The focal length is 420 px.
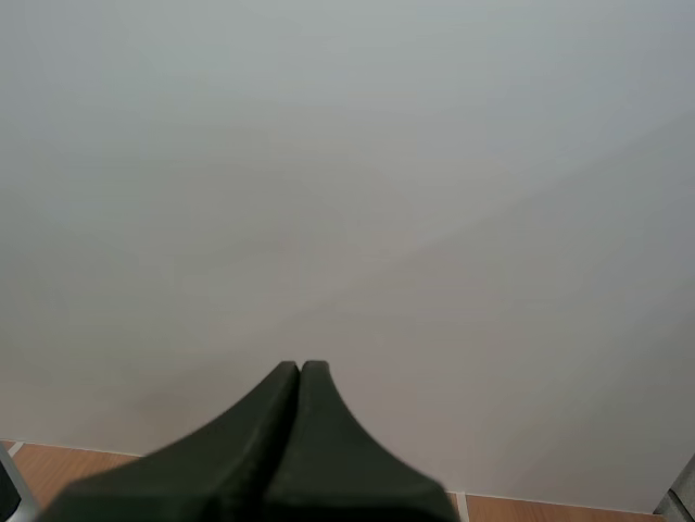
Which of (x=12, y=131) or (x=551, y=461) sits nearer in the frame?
(x=12, y=131)

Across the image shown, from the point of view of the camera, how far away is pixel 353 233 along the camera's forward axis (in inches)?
15.46

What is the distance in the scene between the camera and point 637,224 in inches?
14.52

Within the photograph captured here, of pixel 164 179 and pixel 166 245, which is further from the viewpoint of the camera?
pixel 166 245

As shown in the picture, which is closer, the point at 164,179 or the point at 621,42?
the point at 621,42

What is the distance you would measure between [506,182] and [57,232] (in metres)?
0.43

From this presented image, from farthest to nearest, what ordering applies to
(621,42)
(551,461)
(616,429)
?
1. (551,461)
2. (616,429)
3. (621,42)

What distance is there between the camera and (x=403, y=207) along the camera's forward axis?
1.237ft

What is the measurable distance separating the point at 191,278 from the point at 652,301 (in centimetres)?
45.8

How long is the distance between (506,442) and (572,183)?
32.8cm

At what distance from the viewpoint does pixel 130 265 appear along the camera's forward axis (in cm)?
43.0

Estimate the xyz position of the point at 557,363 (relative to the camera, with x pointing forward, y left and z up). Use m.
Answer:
(0.450, -0.223, -0.106)

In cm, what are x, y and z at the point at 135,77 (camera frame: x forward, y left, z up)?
(34.0, 17.6, 15.3)

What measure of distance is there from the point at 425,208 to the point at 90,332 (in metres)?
0.40

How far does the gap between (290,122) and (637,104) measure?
0.898 ft

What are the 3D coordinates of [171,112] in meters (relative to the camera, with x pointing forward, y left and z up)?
(0.352, 0.151, 0.128)

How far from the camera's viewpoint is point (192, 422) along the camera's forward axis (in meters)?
0.54

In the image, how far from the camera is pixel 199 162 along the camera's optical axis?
1.217 feet

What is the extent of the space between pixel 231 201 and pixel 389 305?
7.21 inches

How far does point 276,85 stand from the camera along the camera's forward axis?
33.5cm

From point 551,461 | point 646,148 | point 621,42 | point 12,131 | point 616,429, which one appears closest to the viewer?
point 621,42

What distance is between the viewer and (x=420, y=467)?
0.55 metres

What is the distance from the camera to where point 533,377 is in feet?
1.51
